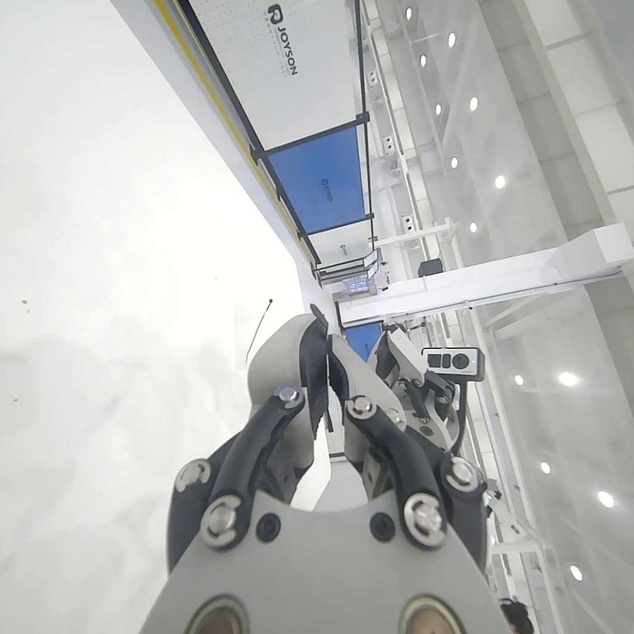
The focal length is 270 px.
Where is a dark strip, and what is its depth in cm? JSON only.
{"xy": [363, 117], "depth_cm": 175.1}
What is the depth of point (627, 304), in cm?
254.3
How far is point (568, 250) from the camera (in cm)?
261.6
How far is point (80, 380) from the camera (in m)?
0.159
